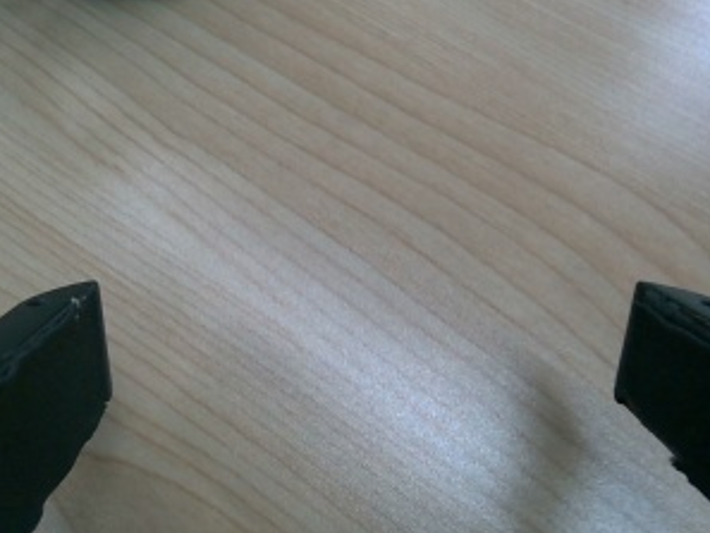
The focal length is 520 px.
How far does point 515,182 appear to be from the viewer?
13.9 centimetres

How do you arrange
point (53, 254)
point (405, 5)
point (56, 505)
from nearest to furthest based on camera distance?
point (56, 505), point (53, 254), point (405, 5)

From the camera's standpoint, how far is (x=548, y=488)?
106mm

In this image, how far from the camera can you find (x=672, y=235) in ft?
0.44

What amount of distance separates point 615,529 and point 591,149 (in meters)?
0.09

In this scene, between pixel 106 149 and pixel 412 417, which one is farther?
pixel 106 149

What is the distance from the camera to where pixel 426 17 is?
16.6 cm

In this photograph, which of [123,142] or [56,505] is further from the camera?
[123,142]

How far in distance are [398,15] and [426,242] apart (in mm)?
82

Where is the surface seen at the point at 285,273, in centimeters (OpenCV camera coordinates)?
(-1.7, 0.2, 12.3)

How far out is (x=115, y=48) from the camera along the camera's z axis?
154mm

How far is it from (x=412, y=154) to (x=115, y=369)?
9.1cm

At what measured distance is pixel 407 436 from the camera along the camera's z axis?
0.355 feet

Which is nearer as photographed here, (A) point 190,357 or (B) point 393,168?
(A) point 190,357

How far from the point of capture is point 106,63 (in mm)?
151

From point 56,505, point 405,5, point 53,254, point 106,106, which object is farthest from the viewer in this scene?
point 405,5

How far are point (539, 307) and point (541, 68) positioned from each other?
7.8 cm

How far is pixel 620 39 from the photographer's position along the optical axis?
6.51 inches

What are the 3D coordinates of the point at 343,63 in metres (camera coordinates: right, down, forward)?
(-0.004, -0.061, 0.155)

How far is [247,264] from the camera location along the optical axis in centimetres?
12.3

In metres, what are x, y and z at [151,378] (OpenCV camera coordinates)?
(-0.044, 0.024, 0.110)

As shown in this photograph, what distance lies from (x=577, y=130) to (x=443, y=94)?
0.04 metres

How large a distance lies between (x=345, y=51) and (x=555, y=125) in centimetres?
6.5
